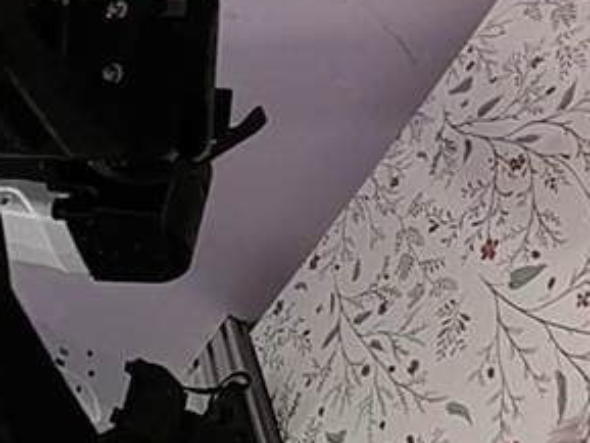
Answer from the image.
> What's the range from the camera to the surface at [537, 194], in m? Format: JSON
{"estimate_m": 0.495}
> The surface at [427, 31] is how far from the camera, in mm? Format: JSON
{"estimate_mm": 750}
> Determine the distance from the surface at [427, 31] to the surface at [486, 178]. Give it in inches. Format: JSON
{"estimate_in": 10.3}
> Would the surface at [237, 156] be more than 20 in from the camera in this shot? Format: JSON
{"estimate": true}
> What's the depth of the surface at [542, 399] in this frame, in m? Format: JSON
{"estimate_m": 0.398}
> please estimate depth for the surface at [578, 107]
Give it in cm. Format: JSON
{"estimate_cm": 49.9}
